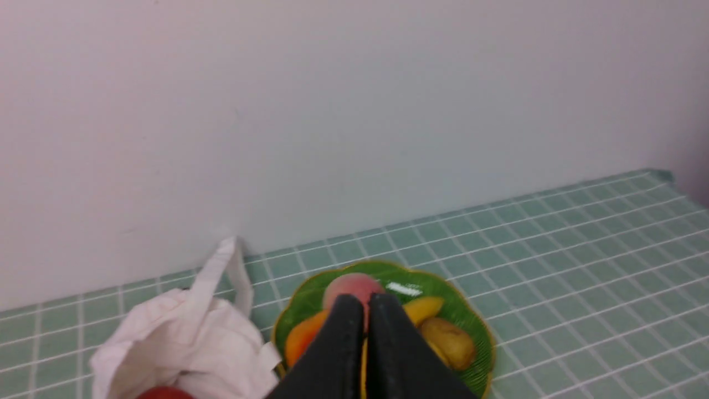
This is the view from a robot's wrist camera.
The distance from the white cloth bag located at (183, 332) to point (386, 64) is thirty-eight centimetres.
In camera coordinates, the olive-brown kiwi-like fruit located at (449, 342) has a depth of fifty-five centimetres.
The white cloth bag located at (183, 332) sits fifty-two centimetres from the camera.
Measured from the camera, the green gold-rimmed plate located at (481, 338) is fifty-eight centimetres away.
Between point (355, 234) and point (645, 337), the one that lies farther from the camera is point (355, 234).
